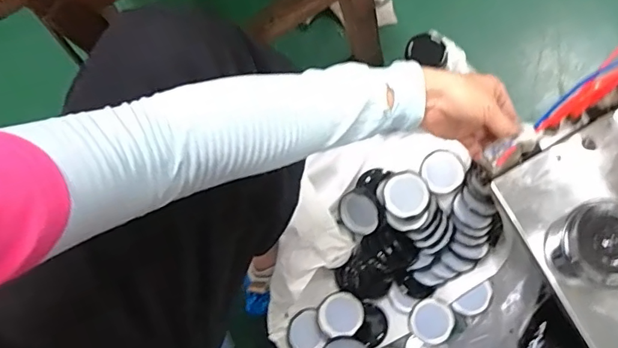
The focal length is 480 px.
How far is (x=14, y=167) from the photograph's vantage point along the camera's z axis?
0.802 feet

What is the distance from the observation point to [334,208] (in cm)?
68.6

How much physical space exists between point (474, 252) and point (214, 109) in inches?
17.43

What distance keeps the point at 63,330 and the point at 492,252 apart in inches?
19.59

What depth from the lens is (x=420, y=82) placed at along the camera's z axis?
1.261 ft

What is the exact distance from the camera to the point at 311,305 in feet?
2.232

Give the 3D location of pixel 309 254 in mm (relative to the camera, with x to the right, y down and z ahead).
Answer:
(4, 100, 605)

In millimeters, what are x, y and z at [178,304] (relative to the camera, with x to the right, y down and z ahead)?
(-108, 113, 441)

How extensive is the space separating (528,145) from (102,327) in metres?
0.383

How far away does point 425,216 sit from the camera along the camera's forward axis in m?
0.646

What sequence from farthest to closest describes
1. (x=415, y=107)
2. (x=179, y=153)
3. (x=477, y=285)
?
1. (x=477, y=285)
2. (x=415, y=107)
3. (x=179, y=153)

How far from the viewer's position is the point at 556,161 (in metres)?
0.396

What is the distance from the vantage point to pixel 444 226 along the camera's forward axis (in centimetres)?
64.8

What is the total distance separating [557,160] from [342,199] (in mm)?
340

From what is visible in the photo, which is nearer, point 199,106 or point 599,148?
point 199,106

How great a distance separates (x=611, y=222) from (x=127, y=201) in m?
0.335

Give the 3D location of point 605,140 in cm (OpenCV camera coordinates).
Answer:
(26.4, -3.0, 38.7)

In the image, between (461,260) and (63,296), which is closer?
(63,296)

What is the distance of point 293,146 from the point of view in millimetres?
359

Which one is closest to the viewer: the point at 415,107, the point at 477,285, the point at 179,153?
the point at 179,153

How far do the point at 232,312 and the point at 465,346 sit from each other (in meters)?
0.349

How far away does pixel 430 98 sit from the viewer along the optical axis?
1.283 feet

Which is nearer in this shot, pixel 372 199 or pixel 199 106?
pixel 199 106
